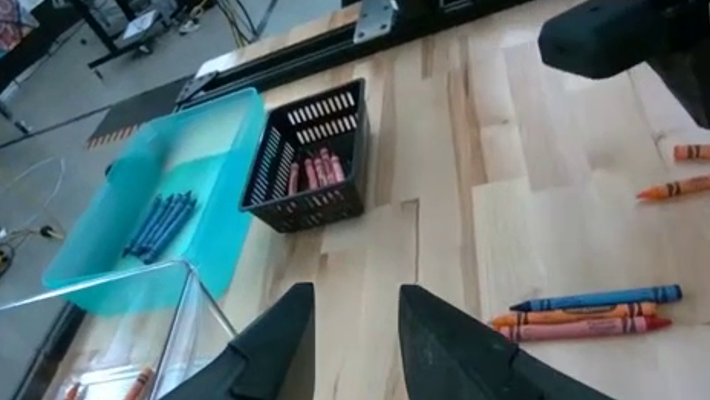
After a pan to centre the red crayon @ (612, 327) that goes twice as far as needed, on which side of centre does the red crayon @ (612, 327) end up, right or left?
left
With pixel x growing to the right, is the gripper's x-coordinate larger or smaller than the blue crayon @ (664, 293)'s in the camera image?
smaller
